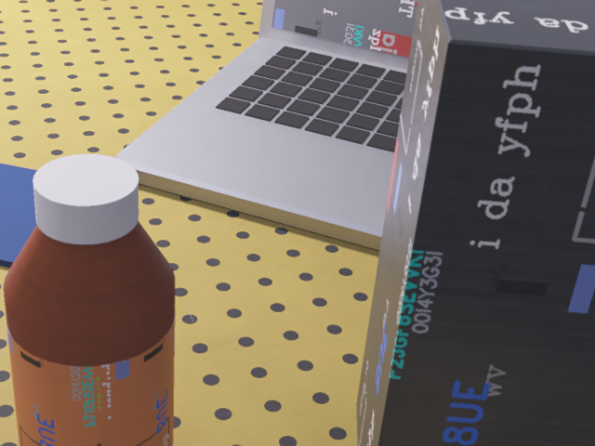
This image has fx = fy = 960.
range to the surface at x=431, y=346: 278mm
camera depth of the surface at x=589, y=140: 241mm
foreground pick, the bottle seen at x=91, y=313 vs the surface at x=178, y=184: the bottle seen at x=91, y=313
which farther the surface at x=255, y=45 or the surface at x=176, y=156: the surface at x=255, y=45
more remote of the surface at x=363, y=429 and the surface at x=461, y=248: the surface at x=363, y=429
